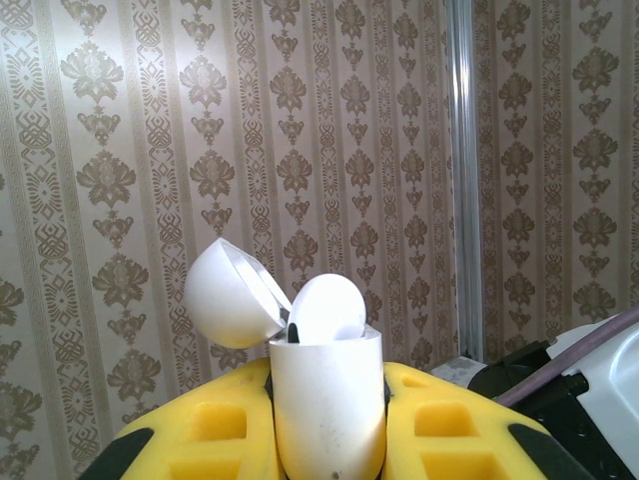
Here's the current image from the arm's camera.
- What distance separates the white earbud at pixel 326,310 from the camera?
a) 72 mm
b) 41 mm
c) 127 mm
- a
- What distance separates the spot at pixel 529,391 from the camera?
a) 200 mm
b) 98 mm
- a
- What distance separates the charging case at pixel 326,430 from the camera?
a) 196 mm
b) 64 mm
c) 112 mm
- b
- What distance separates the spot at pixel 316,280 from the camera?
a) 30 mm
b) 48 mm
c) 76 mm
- c
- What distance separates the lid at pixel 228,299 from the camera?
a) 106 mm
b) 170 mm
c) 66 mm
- c
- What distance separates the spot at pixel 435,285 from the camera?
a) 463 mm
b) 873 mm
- b
